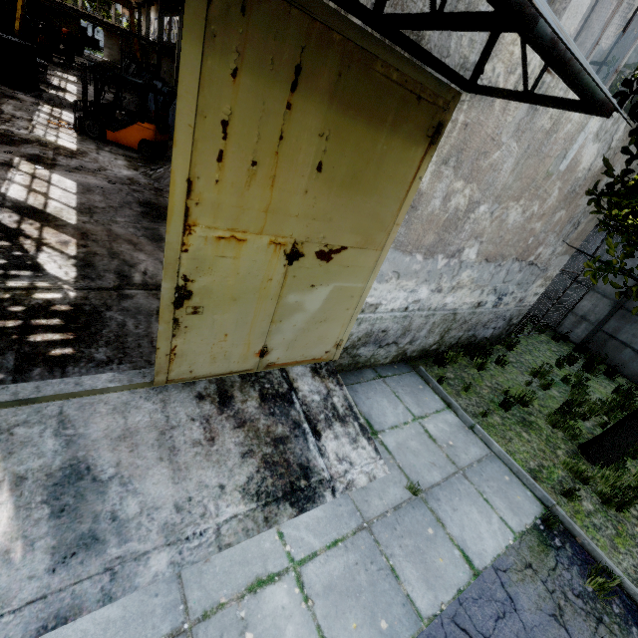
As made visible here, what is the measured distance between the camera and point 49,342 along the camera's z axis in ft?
12.9

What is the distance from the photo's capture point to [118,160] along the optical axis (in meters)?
10.6

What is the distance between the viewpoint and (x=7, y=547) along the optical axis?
2.54 meters

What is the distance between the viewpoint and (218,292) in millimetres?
3523

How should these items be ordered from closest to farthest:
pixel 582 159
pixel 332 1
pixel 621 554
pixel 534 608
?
1. pixel 332 1
2. pixel 534 608
3. pixel 621 554
4. pixel 582 159

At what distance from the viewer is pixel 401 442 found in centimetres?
501

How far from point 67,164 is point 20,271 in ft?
19.6

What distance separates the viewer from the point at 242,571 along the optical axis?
3.02 meters

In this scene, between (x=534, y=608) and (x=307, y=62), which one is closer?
(x=307, y=62)

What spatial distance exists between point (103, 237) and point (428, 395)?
23.4ft

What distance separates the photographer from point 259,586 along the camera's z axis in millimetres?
2967

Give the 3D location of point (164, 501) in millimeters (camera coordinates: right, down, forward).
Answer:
(-1530, 1817, 3168)

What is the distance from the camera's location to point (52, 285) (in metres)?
4.75

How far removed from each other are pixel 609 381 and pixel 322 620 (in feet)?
37.3

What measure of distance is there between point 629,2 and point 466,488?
9315cm

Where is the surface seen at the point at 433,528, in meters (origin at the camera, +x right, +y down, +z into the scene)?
(1.43, 2.63, 4.00)

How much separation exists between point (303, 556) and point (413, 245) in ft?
13.5

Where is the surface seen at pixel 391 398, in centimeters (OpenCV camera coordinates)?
(132, 144, 580)

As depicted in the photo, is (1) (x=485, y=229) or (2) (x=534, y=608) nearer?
(2) (x=534, y=608)

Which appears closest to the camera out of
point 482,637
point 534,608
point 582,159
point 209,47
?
point 209,47

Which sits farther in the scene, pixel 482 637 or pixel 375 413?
pixel 375 413

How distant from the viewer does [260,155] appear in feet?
9.41

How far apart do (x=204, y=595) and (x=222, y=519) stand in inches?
23.6
